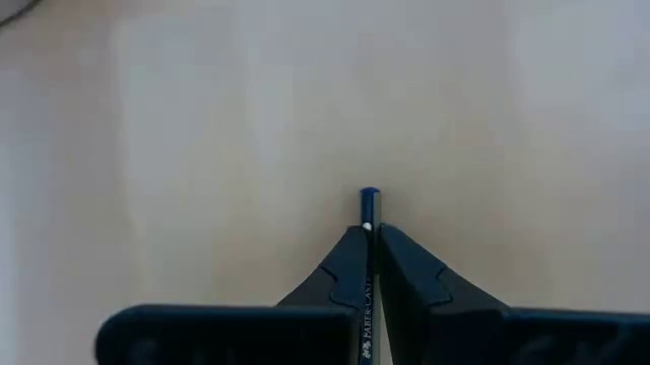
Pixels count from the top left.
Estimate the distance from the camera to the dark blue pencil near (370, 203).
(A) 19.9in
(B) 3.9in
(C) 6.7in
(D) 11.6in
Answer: B
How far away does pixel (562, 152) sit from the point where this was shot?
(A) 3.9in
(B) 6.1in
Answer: A
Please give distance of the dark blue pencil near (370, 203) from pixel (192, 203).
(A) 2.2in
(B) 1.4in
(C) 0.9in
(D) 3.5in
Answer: A
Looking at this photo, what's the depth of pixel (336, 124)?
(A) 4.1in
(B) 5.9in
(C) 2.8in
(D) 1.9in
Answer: A
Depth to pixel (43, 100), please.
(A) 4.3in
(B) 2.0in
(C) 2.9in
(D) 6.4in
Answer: A
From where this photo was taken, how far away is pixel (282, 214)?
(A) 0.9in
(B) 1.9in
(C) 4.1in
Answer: C
